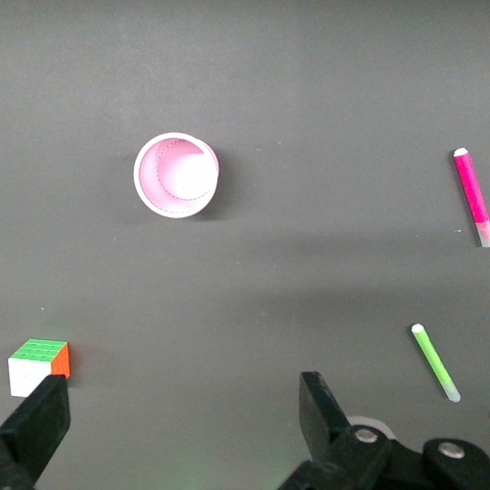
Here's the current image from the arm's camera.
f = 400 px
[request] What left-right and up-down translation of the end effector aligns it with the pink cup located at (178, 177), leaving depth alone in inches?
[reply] Left by 1.3 inches, up by 4.9 inches
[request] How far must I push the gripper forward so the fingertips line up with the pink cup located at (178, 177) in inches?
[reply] Approx. 14.3 inches
